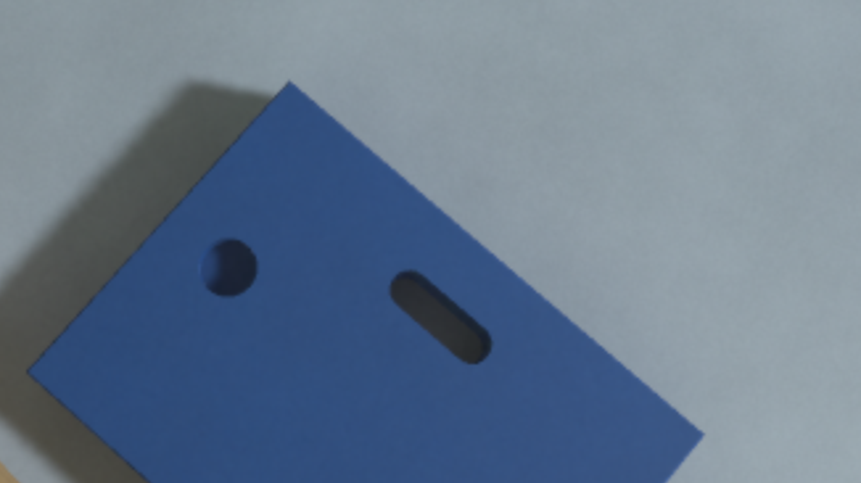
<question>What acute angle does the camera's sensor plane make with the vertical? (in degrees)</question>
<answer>around 81°</answer>
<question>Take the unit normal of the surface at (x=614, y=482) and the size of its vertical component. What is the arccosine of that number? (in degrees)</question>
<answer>around 0°</answer>
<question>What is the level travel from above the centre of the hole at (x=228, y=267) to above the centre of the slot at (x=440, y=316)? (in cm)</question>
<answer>around 4 centimetres</answer>
